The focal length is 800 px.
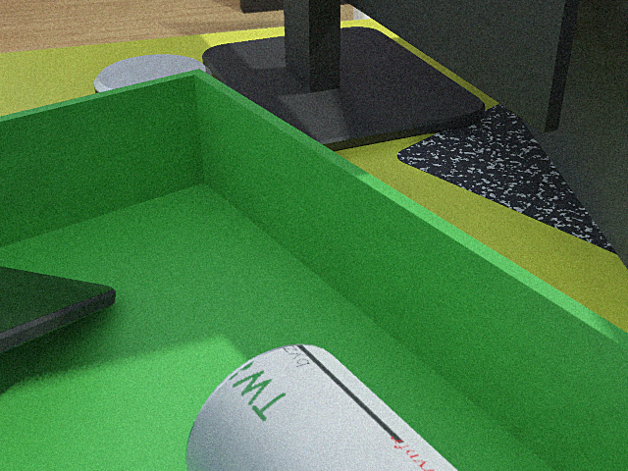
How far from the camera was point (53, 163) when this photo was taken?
43.9 cm

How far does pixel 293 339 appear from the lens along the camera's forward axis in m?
0.374

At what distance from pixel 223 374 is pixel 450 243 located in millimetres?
118

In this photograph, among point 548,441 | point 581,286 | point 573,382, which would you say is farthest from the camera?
point 581,286

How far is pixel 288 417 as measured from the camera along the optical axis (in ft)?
0.796

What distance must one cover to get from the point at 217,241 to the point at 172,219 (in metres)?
0.038

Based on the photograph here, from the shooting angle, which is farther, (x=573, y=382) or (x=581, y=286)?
(x=581, y=286)

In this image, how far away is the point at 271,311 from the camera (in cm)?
39.2

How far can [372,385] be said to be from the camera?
34.7 centimetres

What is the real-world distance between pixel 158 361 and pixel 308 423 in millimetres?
140

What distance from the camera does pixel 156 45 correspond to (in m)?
0.734

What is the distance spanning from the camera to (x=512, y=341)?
11.93 inches

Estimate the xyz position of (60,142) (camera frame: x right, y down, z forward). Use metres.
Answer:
(-0.139, -0.051, 0.436)

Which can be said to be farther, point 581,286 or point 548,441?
point 581,286

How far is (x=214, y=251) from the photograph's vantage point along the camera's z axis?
0.437 metres

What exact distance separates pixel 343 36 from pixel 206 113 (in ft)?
0.940

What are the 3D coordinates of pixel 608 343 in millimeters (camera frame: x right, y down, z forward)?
(97, 36, 263)

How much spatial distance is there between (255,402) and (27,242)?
0.248 m

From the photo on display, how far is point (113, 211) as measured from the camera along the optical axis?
1.558 feet

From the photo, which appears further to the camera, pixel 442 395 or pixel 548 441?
pixel 442 395

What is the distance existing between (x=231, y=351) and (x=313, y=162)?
0.098 m

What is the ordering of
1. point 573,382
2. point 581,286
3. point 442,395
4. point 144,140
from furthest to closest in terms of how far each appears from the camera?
point 144,140, point 581,286, point 442,395, point 573,382

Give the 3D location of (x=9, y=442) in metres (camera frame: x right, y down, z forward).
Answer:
(-0.123, 0.083, 0.321)
